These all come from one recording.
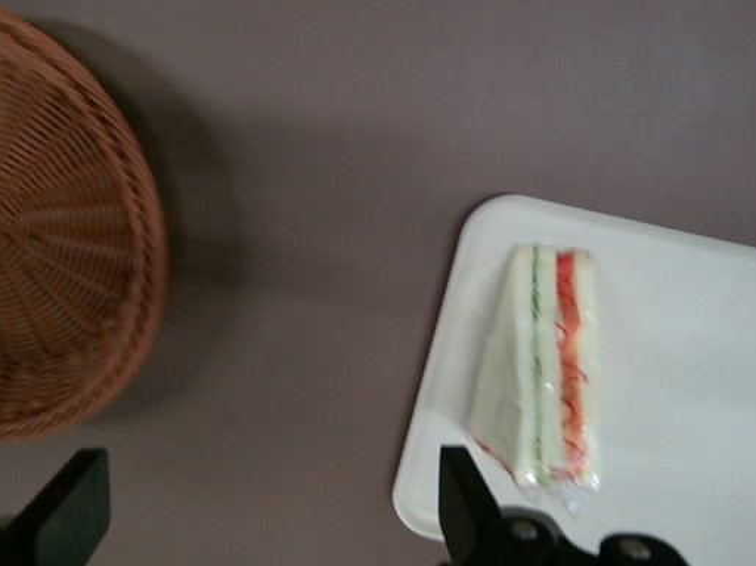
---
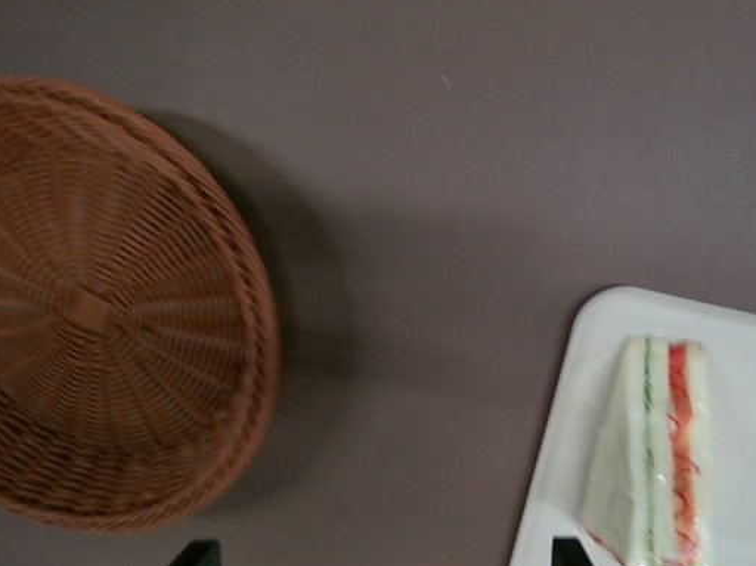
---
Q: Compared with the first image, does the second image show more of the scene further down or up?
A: Up
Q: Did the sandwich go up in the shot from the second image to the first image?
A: Yes
